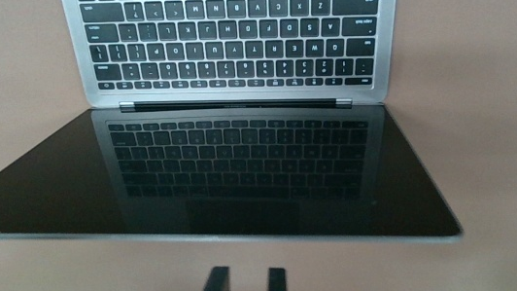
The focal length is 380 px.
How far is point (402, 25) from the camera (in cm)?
34.8
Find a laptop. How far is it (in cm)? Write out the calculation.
Position in the image: (205, 13)
Edges: (65, 14), (394, 14)
Size in the image = 394 − 65 = 329 px
Actual size ≈ 30.4 cm
Distance from the camera = focal length × actual size ÷ size in the image = 380 × 30.4 ÷ 329 = 35.1 cm
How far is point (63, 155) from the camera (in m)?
0.291
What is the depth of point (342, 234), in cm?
19.9
